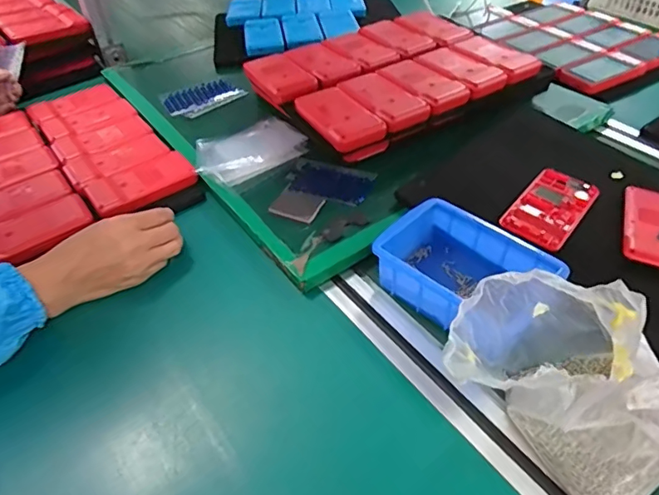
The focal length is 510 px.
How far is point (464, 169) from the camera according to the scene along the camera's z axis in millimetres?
613

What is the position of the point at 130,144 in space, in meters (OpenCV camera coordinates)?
(-0.262, -0.135, 0.662)

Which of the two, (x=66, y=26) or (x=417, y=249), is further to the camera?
(x=66, y=26)

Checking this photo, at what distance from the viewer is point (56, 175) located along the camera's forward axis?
0.61 m

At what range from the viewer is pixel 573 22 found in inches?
36.55

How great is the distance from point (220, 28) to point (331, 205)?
1.836ft

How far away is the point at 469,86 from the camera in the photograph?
2.061 feet

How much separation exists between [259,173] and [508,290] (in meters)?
0.34

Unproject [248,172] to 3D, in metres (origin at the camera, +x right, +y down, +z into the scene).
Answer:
(-0.094, -0.088, 0.590)

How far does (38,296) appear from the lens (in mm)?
466

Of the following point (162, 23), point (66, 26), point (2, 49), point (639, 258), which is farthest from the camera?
point (162, 23)

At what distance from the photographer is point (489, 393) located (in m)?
0.41

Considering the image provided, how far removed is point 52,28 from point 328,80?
0.50m

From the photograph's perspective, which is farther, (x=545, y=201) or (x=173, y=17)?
(x=173, y=17)

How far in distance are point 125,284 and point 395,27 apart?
0.55m

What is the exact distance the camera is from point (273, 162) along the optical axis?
60.7 cm

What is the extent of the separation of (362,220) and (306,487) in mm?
484

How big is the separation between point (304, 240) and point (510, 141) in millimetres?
320

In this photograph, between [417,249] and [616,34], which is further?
[616,34]

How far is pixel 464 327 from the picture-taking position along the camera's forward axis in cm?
36.6

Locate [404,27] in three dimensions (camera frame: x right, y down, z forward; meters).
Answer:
(0.115, -0.339, 0.773)

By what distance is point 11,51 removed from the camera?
740 millimetres

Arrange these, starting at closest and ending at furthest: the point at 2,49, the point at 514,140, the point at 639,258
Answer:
the point at 639,258 < the point at 514,140 < the point at 2,49
